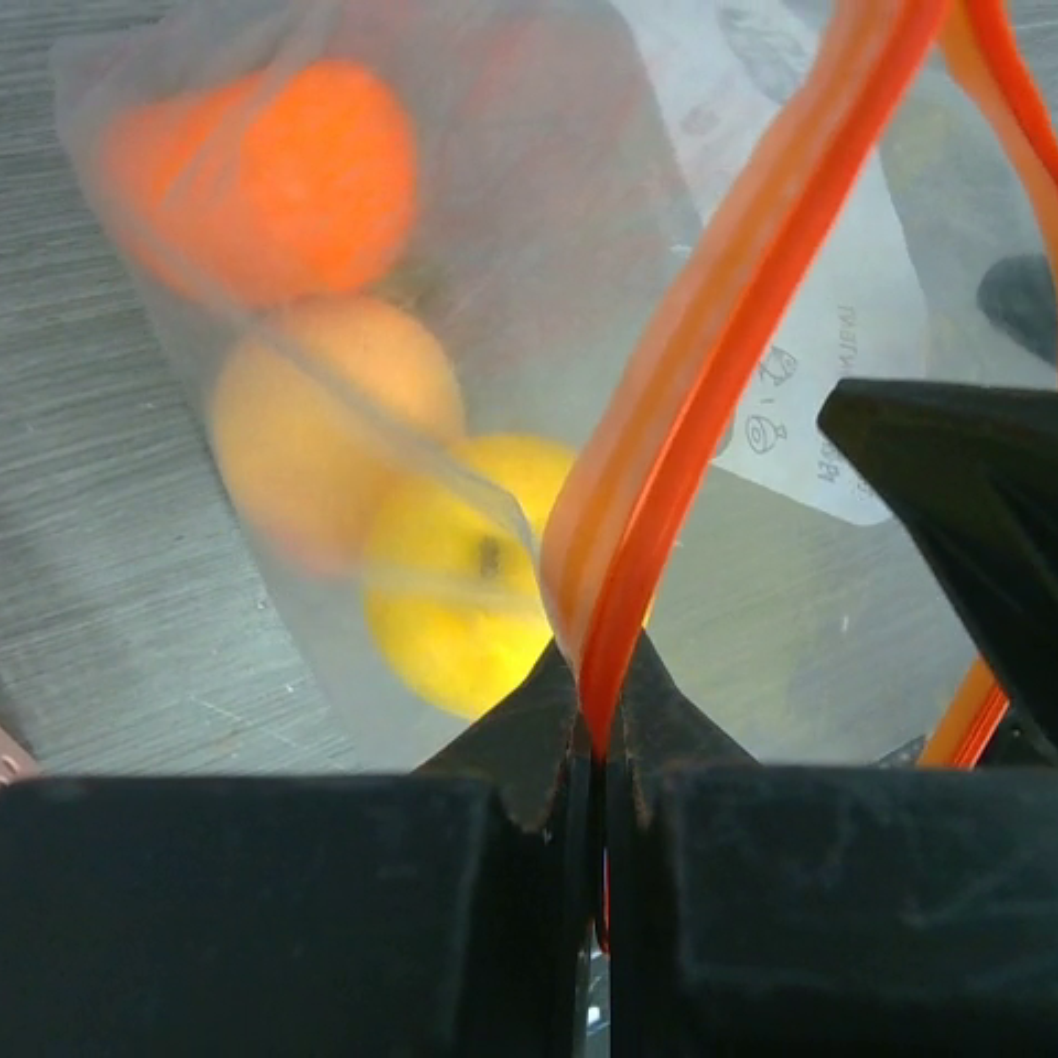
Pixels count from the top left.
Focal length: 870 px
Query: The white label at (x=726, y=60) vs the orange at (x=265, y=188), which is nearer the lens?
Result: orange
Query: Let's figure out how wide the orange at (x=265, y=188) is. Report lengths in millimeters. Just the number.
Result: 72
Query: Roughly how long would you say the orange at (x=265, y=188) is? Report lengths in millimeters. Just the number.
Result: 105
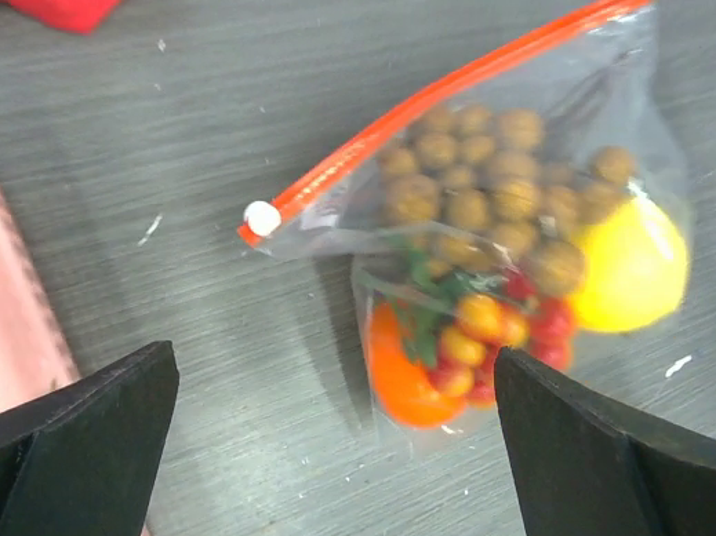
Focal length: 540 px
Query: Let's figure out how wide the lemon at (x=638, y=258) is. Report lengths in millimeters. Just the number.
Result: 70
